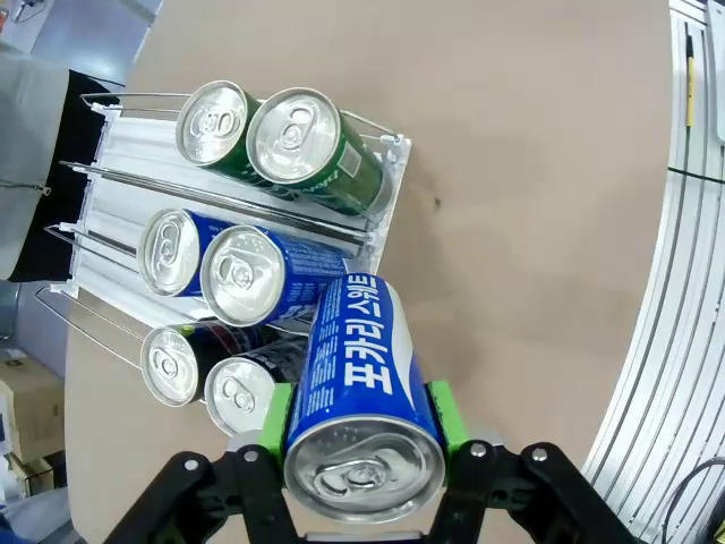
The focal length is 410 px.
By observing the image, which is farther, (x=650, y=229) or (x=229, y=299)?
(x=650, y=229)

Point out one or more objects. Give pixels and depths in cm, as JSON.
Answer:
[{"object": "seated cans", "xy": [244, 273], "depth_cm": 20.2}, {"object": "dispenser", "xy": [391, 187], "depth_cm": 31.5}]

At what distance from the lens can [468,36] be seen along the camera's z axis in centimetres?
31.1

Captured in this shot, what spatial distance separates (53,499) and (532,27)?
224.8 cm

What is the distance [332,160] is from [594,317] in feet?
0.774

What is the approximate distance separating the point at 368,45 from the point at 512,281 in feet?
0.800

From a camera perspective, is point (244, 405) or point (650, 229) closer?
point (244, 405)

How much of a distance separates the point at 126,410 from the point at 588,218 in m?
0.514

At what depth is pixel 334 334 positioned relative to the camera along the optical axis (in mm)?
150

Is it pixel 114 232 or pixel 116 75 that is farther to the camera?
pixel 116 75

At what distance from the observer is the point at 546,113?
29.6 centimetres

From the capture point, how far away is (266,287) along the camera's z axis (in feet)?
0.656

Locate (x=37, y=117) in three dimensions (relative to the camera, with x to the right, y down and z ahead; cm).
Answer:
(-44.6, -21.6, 39.8)

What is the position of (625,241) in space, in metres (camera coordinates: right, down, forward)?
(0.210, -0.027, 0.280)

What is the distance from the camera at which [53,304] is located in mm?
1647

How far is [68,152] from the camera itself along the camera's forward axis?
0.456 metres

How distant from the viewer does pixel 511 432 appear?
0.992ft

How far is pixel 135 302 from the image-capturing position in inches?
15.31
